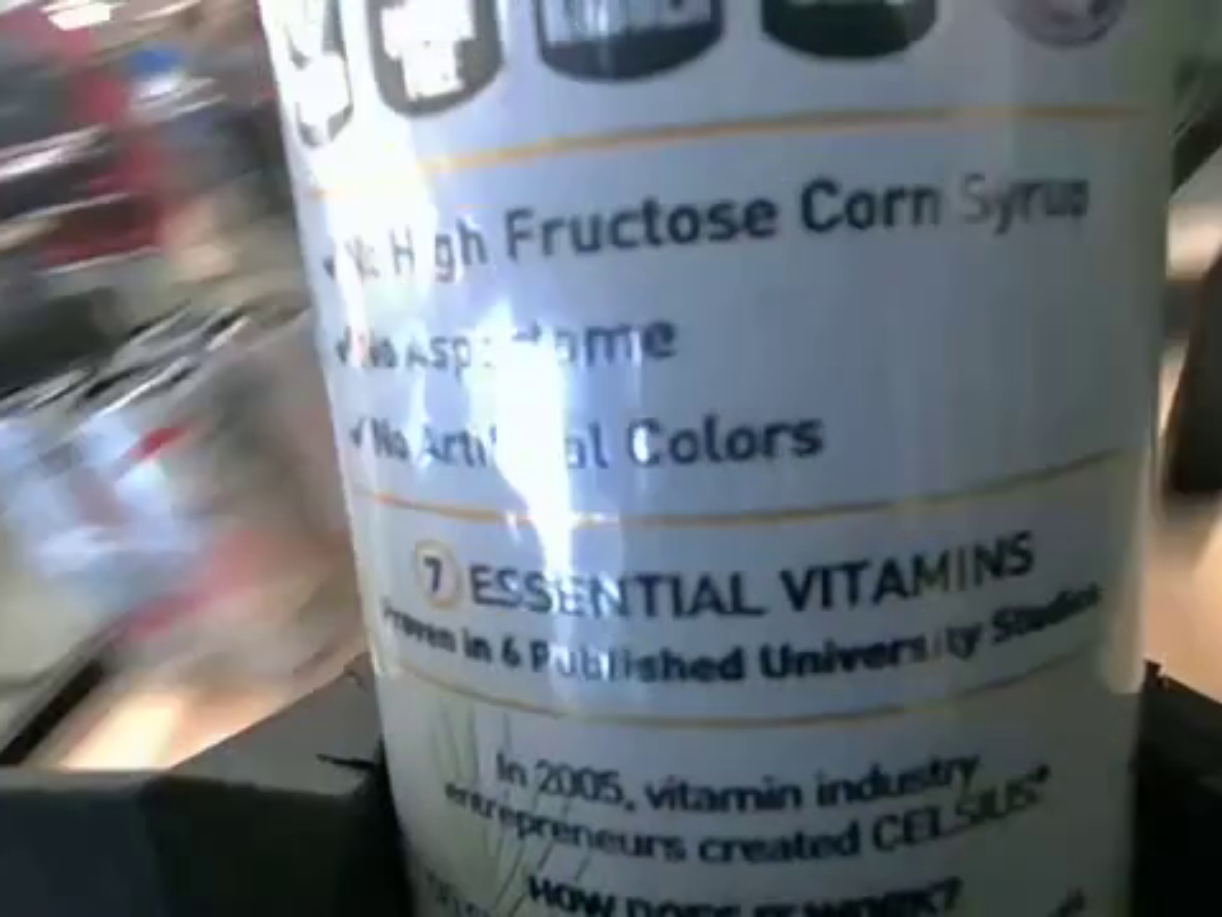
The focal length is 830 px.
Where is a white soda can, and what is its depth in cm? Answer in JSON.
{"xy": [737, 240], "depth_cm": 4.6}
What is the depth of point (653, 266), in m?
0.047
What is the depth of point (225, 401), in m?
0.371
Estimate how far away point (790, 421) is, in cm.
4.8
